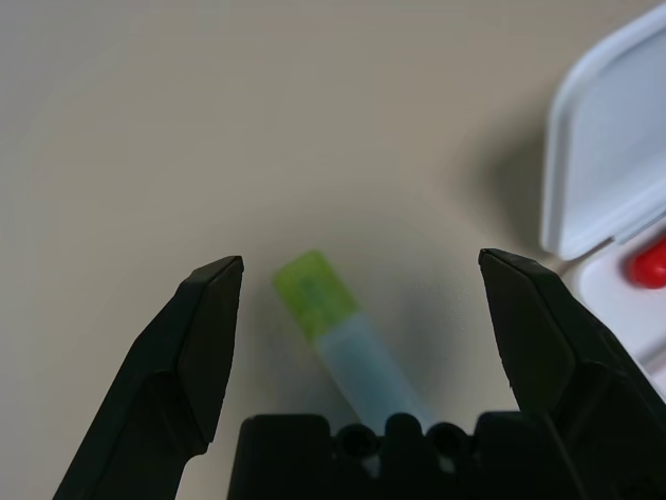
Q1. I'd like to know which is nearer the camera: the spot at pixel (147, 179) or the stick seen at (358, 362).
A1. stick seen at (358, 362)

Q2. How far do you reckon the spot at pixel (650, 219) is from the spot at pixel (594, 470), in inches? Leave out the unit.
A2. 6

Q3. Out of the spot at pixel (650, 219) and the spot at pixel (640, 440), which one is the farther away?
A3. spot at pixel (650, 219)

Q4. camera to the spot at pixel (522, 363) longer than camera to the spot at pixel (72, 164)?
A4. no

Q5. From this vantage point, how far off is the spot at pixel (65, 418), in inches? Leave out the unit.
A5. 7

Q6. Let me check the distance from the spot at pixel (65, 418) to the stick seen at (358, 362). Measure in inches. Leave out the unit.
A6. 5

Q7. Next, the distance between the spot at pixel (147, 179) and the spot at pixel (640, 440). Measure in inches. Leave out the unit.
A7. 9

